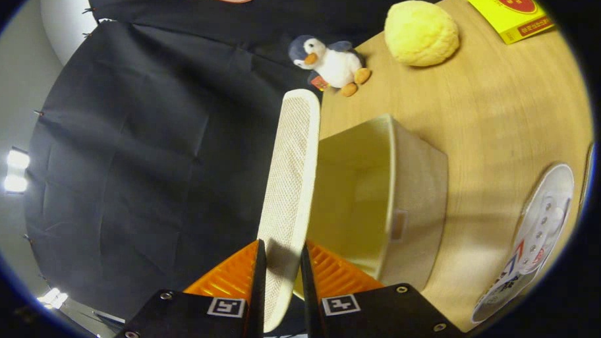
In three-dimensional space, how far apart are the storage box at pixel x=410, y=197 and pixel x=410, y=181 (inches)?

That's roughly 0.8 inches.

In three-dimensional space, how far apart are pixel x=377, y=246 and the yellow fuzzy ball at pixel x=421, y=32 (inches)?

That's roughly 17.5 inches.

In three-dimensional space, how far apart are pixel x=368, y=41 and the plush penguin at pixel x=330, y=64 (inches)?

That's roughly 7.8 inches.

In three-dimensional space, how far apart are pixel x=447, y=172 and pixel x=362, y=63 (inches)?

That's roughly 15.7 inches.

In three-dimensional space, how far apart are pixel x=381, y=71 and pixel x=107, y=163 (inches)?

That's roughly 41.5 inches.

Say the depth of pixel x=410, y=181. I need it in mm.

The depth is 212 millimeters.

